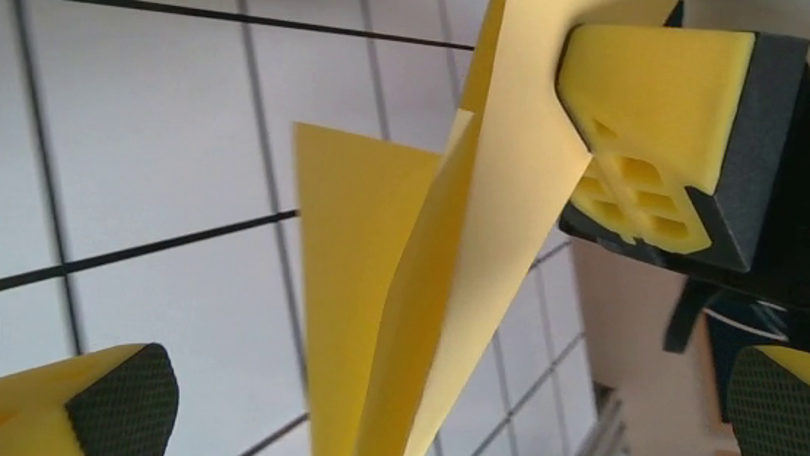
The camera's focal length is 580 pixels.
- What's the straight-line gap from fingertip to the sheet at (447, 290)?
- 0.5 in
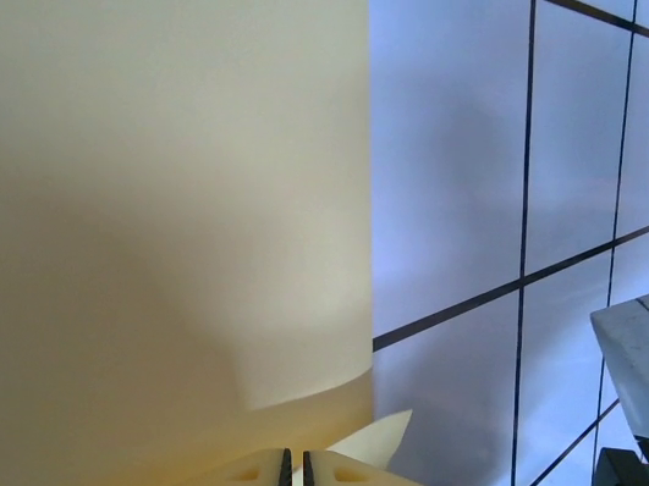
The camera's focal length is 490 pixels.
- What's the straight-line gap from fingertip to the paper at (135, 220)?
- 2.2 in
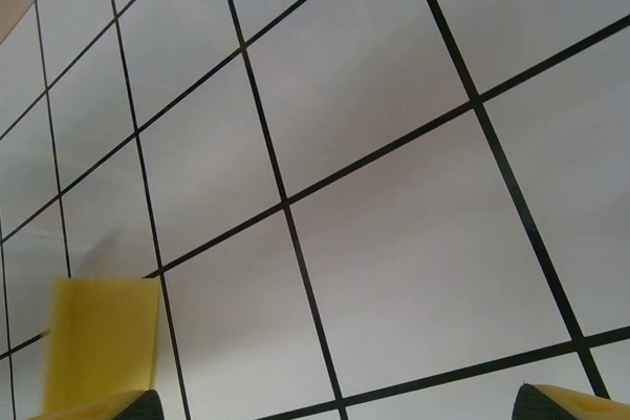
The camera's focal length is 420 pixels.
- What's the straight-line gap from fingertip to the paper at (102, 336)?
- 9.6 in
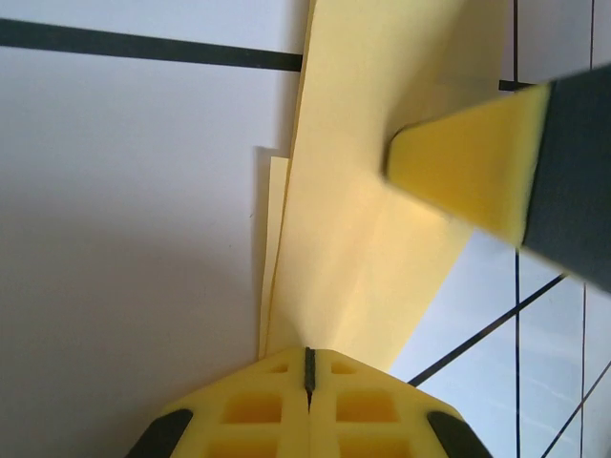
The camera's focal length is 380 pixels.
- What's the straight-line gap from fingertip to the paper at (363, 239)?
- 1.5 in
